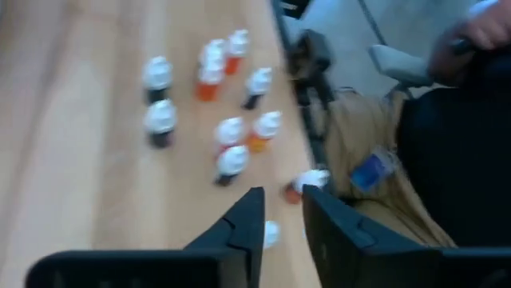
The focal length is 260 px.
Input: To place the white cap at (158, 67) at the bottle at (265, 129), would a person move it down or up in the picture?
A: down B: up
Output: A: down
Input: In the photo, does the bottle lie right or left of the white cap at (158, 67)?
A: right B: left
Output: A: right
